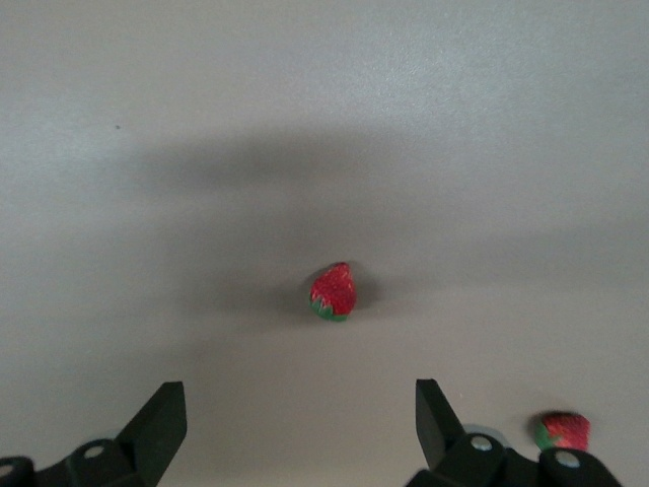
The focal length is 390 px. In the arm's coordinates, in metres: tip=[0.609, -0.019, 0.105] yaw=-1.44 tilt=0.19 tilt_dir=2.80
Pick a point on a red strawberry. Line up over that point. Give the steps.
Red strawberry: pixel (332, 289)
Going straight down, the gripper lands at: (321, 295)
Offset right in the picture ~ 0.006 m
Offset up in the picture ~ 0.003 m
Picture right, in the arm's axes = (cos(yaw), sin(yaw)) = (cos(-1.44), sin(-1.44)) = (0.130, -0.991)
Picture up, in the arm's axes = (-sin(yaw), cos(yaw)) = (0.991, 0.130)
Move = offset right * picture right + offset up * picture up = 0.006 * (0.130, -0.991) + 0.003 * (0.991, 0.130) = (0.004, -0.006) m
Goal = tip + move = (0.609, -0.019) + (0.004, -0.006) = (0.613, -0.025) m
Distance to move = sqrt(0.004**2 + (-0.006)**2) = 0.007 m
Lined up before the move (within 0.02 m)? 0.007 < 0.02, so yes
